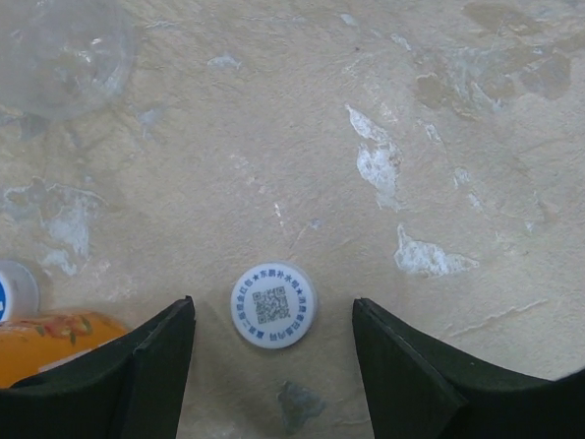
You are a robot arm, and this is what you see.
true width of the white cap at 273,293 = 30 millimetres
